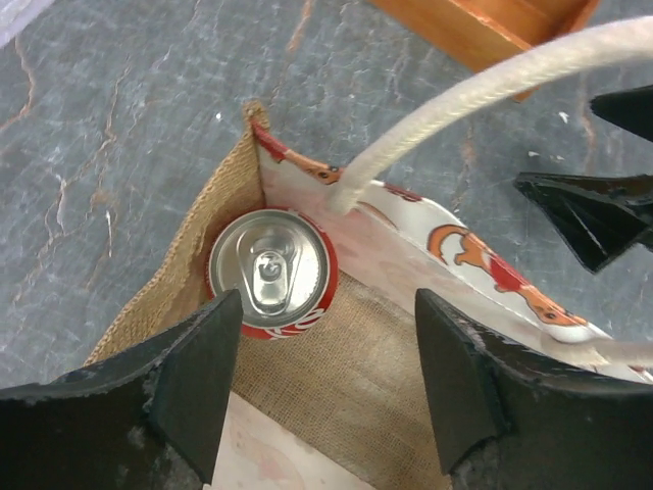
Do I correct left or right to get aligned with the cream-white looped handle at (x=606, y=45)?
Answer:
right
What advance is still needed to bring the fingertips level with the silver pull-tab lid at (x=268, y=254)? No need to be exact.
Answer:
about 3 cm
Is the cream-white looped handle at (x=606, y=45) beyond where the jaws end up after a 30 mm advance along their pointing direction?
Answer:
no
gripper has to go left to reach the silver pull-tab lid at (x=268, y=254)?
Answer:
yes
